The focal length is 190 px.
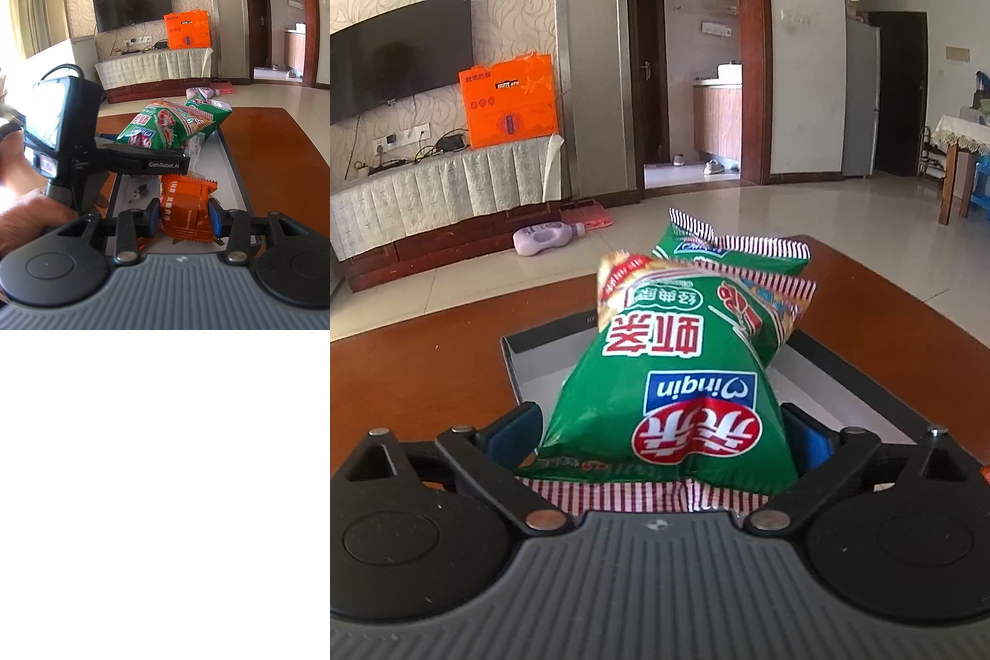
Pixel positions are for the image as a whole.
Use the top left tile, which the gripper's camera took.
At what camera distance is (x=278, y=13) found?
1950mm

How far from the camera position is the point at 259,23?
2.201 meters

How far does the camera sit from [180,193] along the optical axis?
13.2 centimetres

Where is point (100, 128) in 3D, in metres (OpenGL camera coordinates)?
(-0.184, 0.100, -0.508)

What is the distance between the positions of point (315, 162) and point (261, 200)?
0.503 ft

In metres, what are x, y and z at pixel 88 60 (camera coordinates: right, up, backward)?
(-0.888, 1.142, -1.757)

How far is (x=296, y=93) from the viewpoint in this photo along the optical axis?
1.628m

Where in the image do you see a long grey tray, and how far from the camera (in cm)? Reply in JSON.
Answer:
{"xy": [233, 177], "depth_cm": 26.9}

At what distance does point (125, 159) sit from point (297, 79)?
9.721ft

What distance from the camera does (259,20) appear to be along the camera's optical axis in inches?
85.30

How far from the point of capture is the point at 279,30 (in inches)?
85.02

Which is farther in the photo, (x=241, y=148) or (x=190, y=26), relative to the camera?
(x=190, y=26)

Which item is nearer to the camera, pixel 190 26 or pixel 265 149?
pixel 265 149

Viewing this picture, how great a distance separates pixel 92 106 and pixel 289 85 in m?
2.533

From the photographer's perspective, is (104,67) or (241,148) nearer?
(241,148)

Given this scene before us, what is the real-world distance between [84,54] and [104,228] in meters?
2.161

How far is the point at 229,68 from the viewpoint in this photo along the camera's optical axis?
1.878m

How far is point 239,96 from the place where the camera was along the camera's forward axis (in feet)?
5.477
